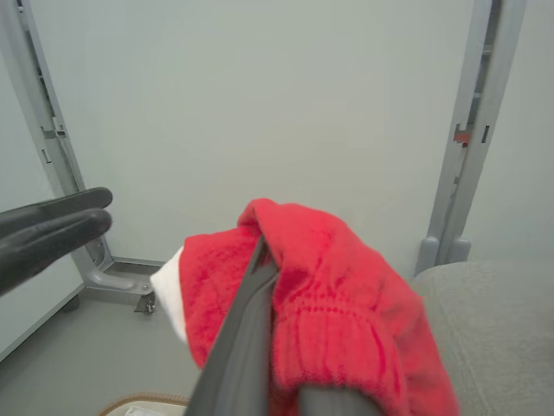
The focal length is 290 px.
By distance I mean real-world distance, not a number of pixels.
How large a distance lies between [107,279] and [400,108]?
87.3 centimetres

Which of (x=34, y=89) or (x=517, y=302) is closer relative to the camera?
(x=517, y=302)

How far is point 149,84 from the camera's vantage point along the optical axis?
655mm

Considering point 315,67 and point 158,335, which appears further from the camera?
point 158,335

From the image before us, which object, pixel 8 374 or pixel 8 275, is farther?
pixel 8 374

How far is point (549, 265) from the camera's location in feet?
1.304

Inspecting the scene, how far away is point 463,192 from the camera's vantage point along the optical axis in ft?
2.088

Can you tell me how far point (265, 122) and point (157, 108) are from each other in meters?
0.268

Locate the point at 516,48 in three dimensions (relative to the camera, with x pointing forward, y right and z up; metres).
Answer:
(0.510, 0.442, 0.293)

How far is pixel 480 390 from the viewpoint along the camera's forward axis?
10.49 inches

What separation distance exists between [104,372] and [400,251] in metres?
0.769

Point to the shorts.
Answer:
(332,289)

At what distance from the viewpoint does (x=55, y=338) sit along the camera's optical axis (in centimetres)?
73.3

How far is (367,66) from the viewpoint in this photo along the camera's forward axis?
1.856 feet

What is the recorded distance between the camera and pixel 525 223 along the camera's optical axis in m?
0.635

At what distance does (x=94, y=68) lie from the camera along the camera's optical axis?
66.1 cm

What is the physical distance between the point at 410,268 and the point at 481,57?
48.7 centimetres

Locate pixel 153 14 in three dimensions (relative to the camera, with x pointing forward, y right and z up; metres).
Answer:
(0.585, -0.263, 0.410)
